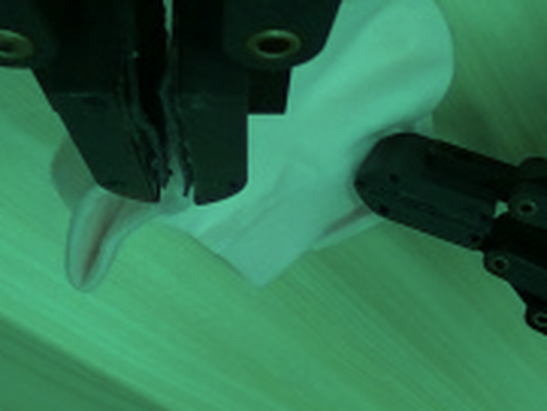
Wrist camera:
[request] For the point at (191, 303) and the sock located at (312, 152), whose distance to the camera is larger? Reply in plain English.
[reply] Measured from the camera, the farther of the point at (191, 303) and the sock located at (312, 152) is the point at (191, 303).
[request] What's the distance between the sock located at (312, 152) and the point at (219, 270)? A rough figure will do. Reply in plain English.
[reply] The actual distance between the sock located at (312, 152) and the point at (219, 270) is close to 60 mm.
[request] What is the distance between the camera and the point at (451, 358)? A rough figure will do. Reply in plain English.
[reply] Relative to the camera, the point at (451, 358) sits at a depth of 286 mm.
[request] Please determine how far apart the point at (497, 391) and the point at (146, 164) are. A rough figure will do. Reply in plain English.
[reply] A straight line from the point at (497, 391) to the point at (146, 164) would be 257 mm long.
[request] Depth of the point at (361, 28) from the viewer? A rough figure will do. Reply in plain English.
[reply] The image puts the point at (361, 28) at a depth of 179 mm.
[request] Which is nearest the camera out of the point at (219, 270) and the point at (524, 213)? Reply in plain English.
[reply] The nearer to the camera, of the point at (219, 270) and the point at (524, 213), is the point at (524, 213).
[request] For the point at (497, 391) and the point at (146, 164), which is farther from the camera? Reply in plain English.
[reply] Between the point at (146, 164) and the point at (497, 391), the one that lies farther from the camera is the point at (497, 391).
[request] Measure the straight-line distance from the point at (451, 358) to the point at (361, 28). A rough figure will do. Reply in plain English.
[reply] The distance separating the point at (451, 358) and the point at (361, 28) is roughly 164 mm.
